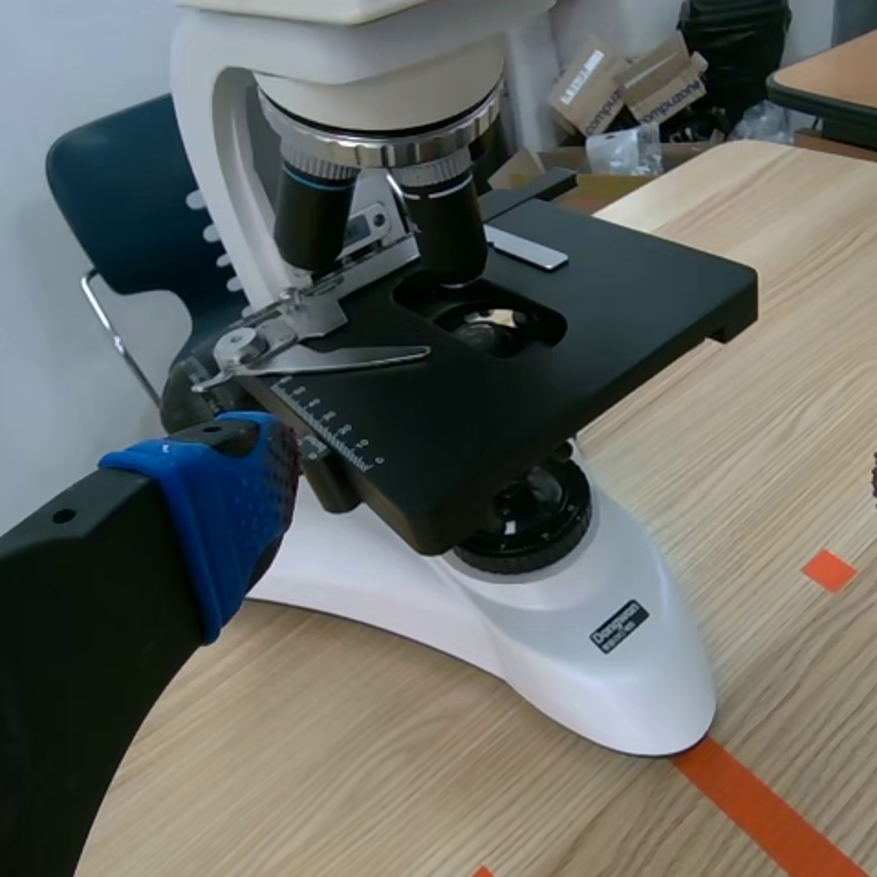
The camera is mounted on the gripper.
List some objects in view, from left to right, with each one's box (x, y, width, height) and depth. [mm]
dark blue chair: [46, 95, 201, 311]; 1000 mm
cardboard box: [549, 37, 79, 98]; 1852 mm
clear plastic bag: [586, 125, 77, 51]; 1773 mm
cardboard box: [617, 31, 90, 92]; 1875 mm
orange tape: [674, 738, 192, 139]; 278 mm
orange tape: [802, 549, 55, 44]; 348 mm

